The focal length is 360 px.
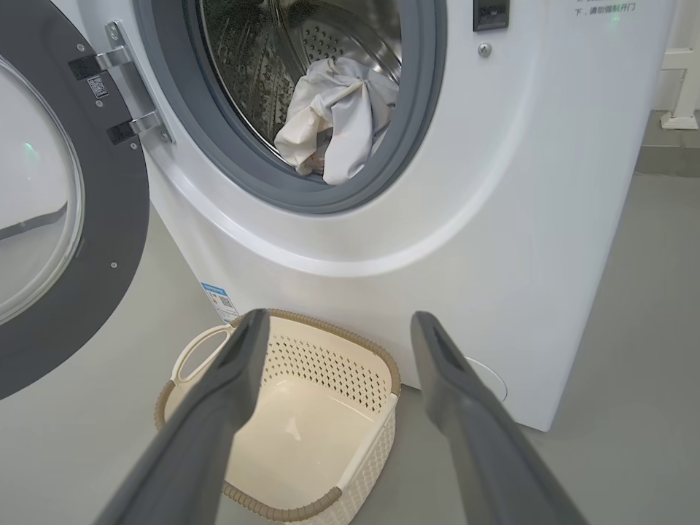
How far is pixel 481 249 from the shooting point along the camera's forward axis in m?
0.306

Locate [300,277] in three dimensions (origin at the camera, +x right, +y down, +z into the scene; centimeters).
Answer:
(-6.3, 2.0, 45.5)

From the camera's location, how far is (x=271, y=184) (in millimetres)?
412

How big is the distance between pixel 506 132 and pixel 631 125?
7.0 cm

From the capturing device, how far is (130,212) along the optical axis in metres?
0.426

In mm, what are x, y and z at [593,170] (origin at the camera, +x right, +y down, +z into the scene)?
(156, -59, 232)

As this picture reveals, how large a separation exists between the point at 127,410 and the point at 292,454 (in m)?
0.316

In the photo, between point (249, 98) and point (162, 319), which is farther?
point (162, 319)

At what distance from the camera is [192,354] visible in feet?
1.546

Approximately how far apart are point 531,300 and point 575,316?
35 millimetres

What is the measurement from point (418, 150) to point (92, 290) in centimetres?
41.6

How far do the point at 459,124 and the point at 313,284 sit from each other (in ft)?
0.848

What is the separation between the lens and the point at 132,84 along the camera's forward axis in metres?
0.382

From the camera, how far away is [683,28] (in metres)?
0.726

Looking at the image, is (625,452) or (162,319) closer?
(625,452)

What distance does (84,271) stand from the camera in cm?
40.9

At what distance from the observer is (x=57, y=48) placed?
12.81 inches

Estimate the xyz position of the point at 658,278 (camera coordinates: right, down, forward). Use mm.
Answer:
(500, 27, 589)

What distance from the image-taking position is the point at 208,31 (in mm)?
395

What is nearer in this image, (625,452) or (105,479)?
(625,452)

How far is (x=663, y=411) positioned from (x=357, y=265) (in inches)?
15.78

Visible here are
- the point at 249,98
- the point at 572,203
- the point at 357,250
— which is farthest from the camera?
the point at 249,98

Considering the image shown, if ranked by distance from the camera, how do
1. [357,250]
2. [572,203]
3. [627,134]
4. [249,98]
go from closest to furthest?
1. [627,134]
2. [572,203]
3. [357,250]
4. [249,98]
